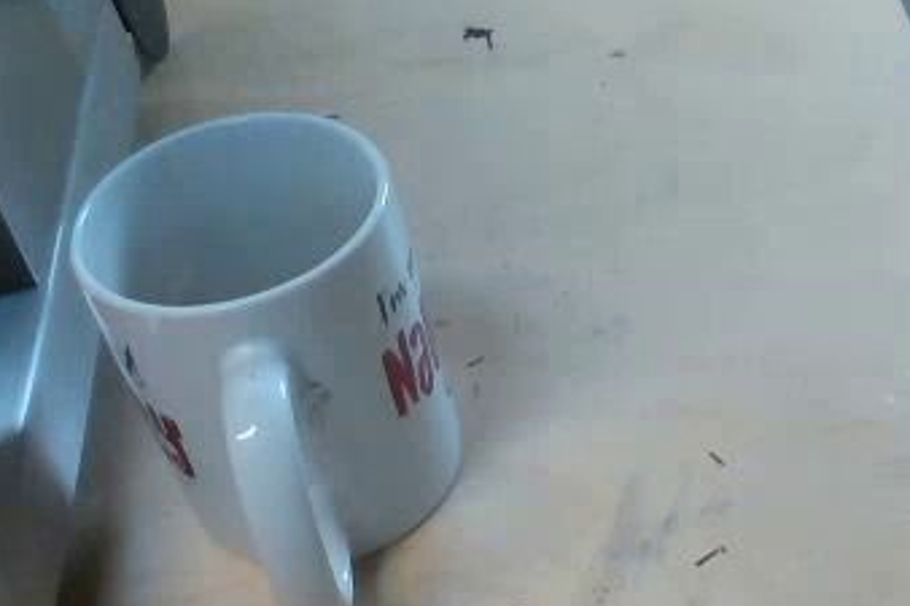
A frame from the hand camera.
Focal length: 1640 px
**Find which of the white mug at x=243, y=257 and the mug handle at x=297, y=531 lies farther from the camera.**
The white mug, by depth.

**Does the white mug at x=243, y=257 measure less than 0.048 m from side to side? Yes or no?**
No

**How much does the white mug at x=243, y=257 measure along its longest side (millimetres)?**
Around 123 mm, longest side.

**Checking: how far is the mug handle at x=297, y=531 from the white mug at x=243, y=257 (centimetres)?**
Best guess: 11.2 cm.

